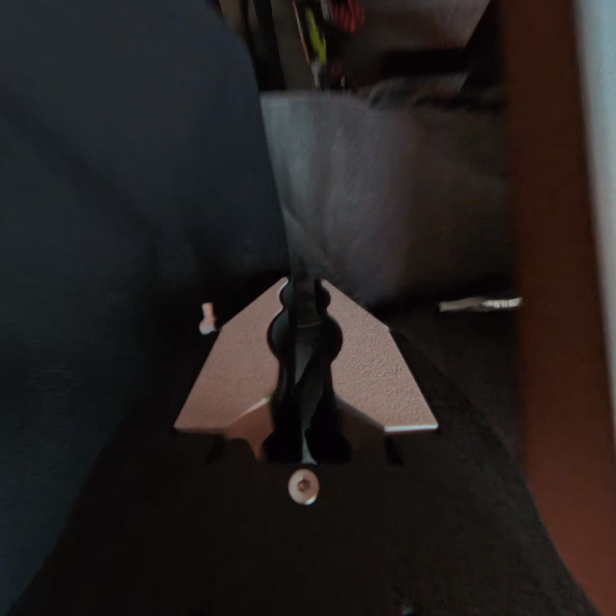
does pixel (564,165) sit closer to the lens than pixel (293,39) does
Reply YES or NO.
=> YES
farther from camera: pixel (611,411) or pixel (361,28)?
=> pixel (361,28)
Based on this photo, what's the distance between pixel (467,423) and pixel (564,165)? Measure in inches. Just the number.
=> 3.1
